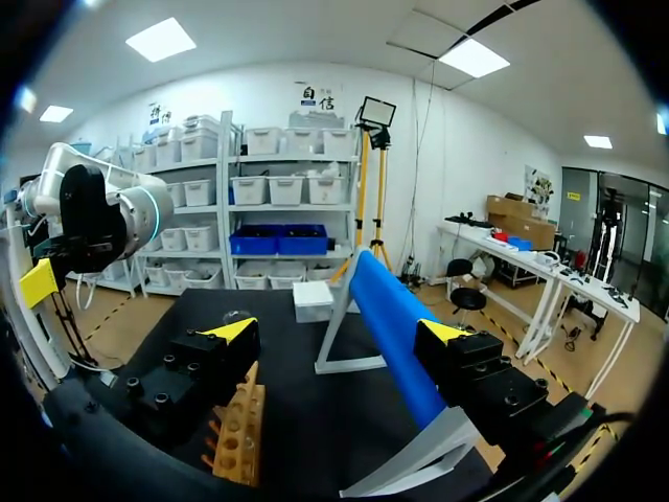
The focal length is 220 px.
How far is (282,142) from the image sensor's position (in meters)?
1.79

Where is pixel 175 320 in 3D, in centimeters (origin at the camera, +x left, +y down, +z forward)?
(48.8, 22.7, 49.4)

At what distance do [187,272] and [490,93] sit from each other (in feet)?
13.73

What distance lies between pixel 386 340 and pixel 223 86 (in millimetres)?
2831

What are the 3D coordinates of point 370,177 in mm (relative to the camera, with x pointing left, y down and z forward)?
(-342, -729, 2314)

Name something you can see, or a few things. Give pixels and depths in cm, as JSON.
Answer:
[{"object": "blue bar", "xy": [392, 315], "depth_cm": 20.4}]

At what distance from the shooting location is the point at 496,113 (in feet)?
7.84

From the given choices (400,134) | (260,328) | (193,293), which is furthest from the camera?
(400,134)

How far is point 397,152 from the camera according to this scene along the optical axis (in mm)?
2331

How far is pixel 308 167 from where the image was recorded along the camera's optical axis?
6.931 ft

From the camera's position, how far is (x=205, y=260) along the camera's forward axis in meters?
1.99

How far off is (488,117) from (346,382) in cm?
377.2

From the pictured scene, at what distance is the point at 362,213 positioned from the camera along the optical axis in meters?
1.80

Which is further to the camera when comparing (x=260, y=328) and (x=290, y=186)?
(x=290, y=186)

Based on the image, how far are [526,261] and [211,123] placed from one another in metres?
2.84

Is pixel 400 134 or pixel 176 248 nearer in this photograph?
pixel 176 248

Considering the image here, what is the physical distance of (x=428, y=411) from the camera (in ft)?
0.37

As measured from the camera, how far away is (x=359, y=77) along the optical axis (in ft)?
6.66
